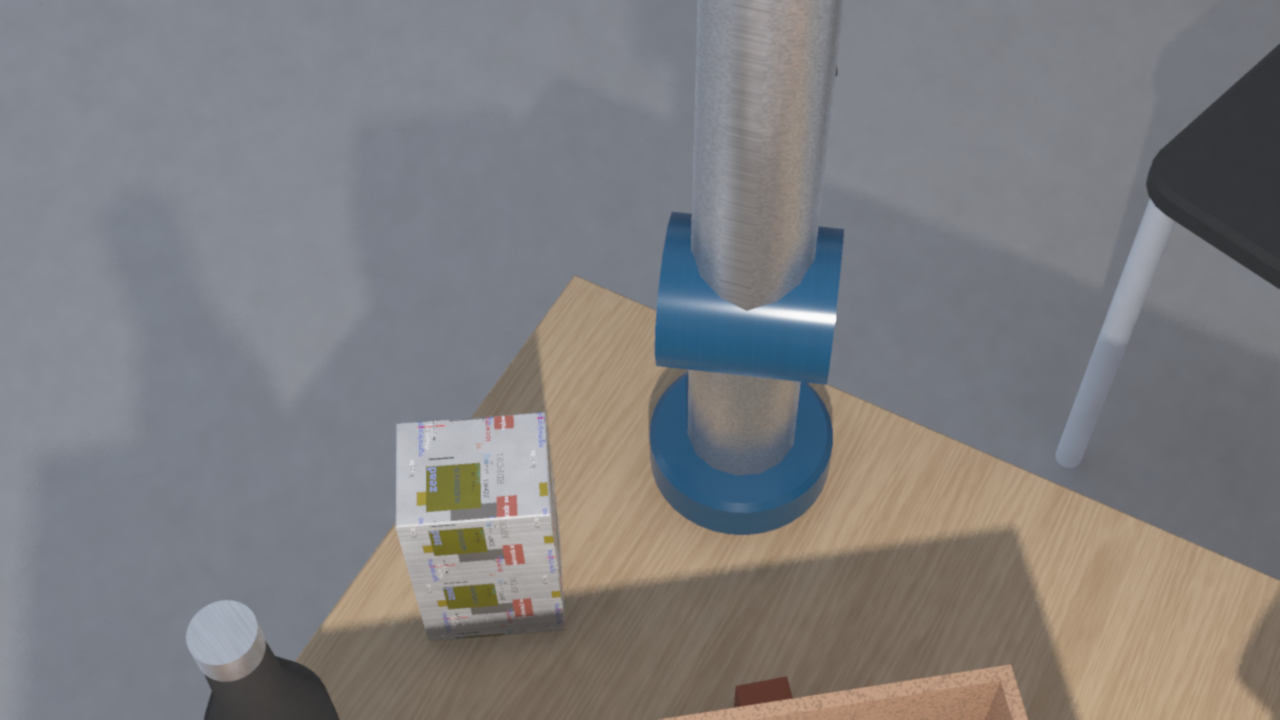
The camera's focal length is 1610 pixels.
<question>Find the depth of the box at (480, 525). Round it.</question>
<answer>From the lens, the box at (480, 525) is about 0.82 meters away.</answer>
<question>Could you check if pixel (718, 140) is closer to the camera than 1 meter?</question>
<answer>yes</answer>
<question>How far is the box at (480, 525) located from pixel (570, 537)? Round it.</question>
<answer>Measured point to point, the box at (480, 525) and pixel (570, 537) are 0.15 meters apart.</answer>
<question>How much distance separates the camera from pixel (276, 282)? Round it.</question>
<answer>By my estimate, pixel (276, 282) is 1.92 meters from the camera.</answer>
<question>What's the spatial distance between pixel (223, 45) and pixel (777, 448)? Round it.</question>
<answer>The estimated distance from pixel (777, 448) to pixel (223, 45) is 1.45 meters.</answer>
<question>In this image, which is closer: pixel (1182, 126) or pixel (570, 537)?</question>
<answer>Weighing pixel (1182, 126) against pixel (570, 537) for camera distance, the nearer is pixel (570, 537).</answer>
